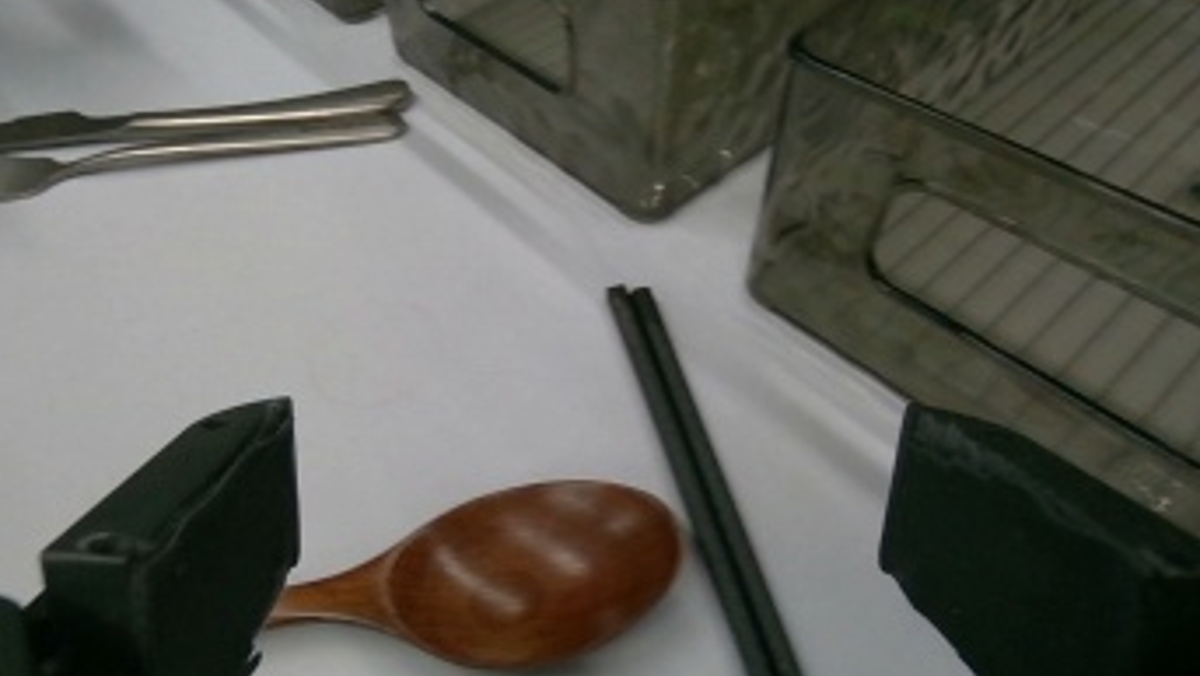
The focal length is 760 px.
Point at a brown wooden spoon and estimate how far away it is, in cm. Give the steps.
Pixel: (526, 576)
Endpoints: (465, 506), (483, 666)
Apparent size = √((483 − 465)² + (666 − 506)²) = 161 px
Real size ≈ 3.5 cm
Depth = focal length × real size / apparent size = 760 × 3.5 / 161 = 16.5 cm
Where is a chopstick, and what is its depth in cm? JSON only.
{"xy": [722, 544], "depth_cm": 17.6}
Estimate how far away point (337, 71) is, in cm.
31.2
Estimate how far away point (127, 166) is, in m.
0.29
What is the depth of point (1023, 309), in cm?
21.1
